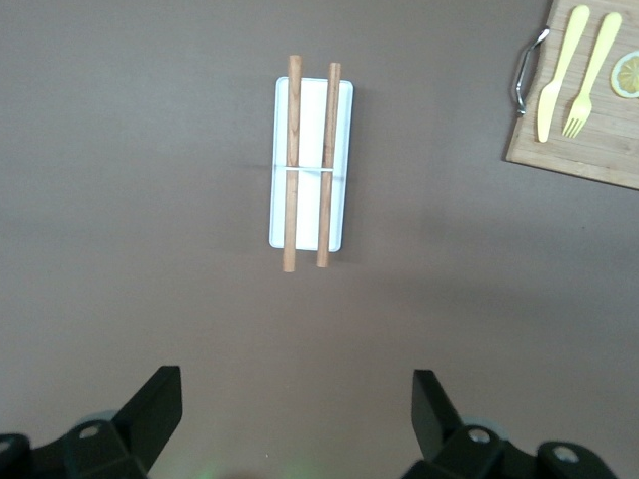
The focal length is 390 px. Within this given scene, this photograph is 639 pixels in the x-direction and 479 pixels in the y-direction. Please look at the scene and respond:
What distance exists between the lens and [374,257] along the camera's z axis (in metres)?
0.597

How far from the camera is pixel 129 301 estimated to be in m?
0.617

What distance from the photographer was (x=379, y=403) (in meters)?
0.644

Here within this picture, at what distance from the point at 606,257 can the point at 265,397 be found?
1.898ft

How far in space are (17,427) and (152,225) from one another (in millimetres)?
436

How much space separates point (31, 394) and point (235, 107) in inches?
22.92

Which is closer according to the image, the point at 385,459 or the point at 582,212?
the point at 582,212

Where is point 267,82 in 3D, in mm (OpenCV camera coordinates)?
(-73, -220, 551)

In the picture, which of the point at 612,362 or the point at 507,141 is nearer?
the point at 507,141

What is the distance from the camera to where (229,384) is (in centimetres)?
64.2

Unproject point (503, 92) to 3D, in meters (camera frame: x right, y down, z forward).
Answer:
(0.258, -0.206, 0.547)

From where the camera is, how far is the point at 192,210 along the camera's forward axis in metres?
0.588

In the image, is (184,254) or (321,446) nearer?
(184,254)

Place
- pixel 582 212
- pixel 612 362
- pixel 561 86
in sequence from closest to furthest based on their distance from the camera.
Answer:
pixel 561 86 < pixel 582 212 < pixel 612 362

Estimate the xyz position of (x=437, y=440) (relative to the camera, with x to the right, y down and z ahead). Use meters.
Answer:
(0.036, 0.060, 0.117)

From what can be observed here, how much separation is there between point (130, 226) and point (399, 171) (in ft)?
1.350

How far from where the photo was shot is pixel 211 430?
660 millimetres

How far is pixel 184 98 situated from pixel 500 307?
567 mm

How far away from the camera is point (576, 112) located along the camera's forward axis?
0.531m

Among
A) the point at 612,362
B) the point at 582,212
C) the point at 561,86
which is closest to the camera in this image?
the point at 561,86

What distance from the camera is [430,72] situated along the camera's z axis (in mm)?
544

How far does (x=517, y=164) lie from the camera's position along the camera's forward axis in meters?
0.566

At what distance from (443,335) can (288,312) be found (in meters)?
0.248
